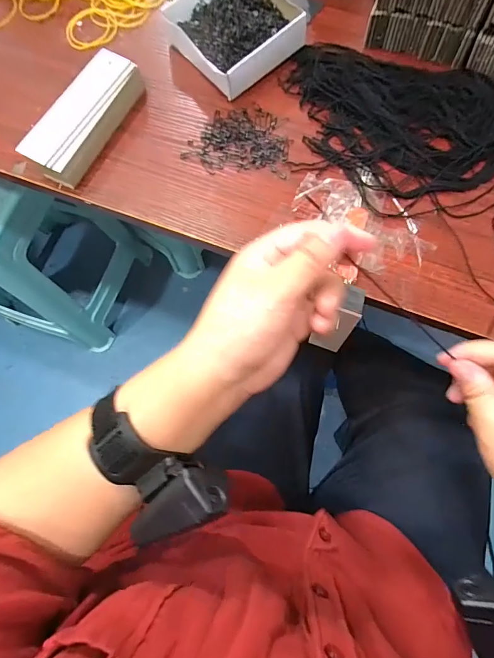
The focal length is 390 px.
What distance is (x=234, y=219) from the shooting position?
338 millimetres

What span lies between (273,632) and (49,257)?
4.041 ft

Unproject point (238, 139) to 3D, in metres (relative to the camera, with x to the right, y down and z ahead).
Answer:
(-0.007, -0.173, 0.360)

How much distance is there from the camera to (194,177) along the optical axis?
0.353 meters

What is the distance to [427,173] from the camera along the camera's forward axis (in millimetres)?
328

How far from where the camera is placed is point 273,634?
0.208 metres

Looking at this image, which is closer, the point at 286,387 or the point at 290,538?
the point at 290,538

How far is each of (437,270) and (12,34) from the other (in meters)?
0.488

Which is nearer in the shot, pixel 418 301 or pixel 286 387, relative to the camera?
pixel 418 301

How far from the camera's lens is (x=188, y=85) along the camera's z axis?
1.261ft

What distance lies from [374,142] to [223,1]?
8.35 inches

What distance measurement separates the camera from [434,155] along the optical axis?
1.084ft

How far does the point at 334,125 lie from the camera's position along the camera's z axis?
0.351m

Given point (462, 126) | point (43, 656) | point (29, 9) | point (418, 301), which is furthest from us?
point (29, 9)

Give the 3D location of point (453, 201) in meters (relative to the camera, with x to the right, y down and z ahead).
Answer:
(0.174, -0.107, 0.322)

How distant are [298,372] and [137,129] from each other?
332 millimetres

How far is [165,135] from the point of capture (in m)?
0.367

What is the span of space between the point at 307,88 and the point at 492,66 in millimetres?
164

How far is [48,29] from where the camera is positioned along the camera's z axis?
0.420m

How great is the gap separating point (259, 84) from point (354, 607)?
45.7cm

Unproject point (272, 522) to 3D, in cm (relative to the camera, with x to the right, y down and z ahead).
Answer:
(2.4, 17.8, 35.1)

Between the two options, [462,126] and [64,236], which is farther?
[64,236]

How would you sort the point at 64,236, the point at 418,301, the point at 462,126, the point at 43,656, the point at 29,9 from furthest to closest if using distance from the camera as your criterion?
1. the point at 64,236
2. the point at 29,9
3. the point at 462,126
4. the point at 418,301
5. the point at 43,656
